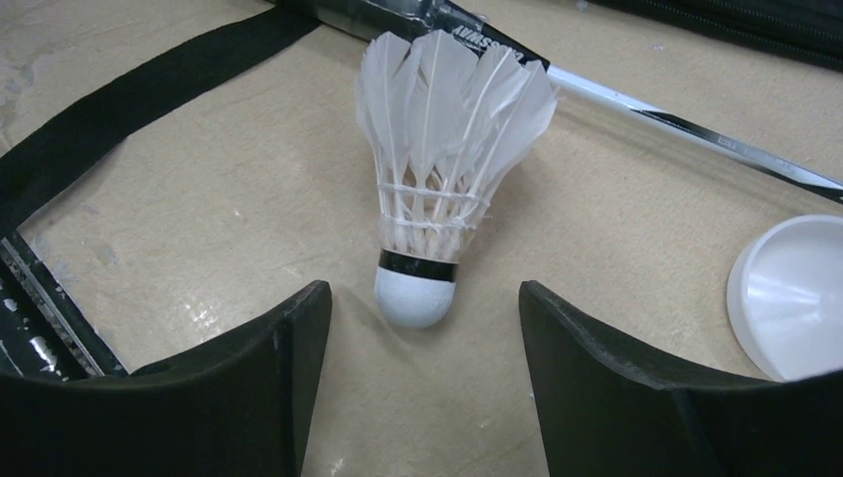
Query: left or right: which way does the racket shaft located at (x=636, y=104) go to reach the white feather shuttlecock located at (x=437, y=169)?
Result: left
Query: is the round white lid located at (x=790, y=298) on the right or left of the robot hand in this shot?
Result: right
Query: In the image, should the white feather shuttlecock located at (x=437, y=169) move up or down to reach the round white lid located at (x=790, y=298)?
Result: down
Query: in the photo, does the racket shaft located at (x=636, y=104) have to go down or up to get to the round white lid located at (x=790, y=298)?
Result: down
